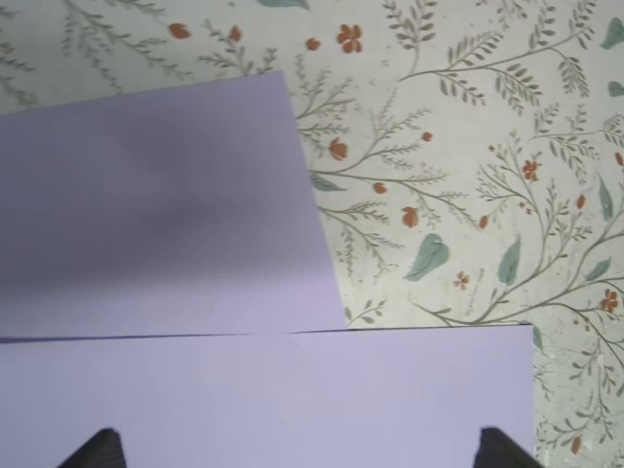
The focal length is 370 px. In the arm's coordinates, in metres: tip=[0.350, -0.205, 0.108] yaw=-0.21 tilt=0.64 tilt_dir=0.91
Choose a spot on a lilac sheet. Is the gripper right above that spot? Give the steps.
Lilac sheet: pixel (57, 206)
Spot straight below the gripper: (238, 362)
Error right in the picture ≈ -0.082 m
Error up in the picture ≈ 0.069 m
Picture right, in the arm's axes = (cos(yaw), sin(yaw)) = (cos(-0.21), sin(-0.21)) = (0.978, -0.208)
Picture up, in the arm's axes = (-sin(yaw), cos(yaw)) = (0.208, 0.978)
Move = error right · picture right + error up · picture up = -0.082 · (0.978, -0.208) + 0.069 · (0.208, 0.978) = (-0.066, 0.085) m
Target = tip + move = (0.350, -0.205) + (-0.066, 0.085) = (0.284, -0.120) m
Length of the move = √((-0.066)² + 0.085²) = 0.108 m
Lined up (within 0.02 m)? 0.108 ≥ 0.02, so no
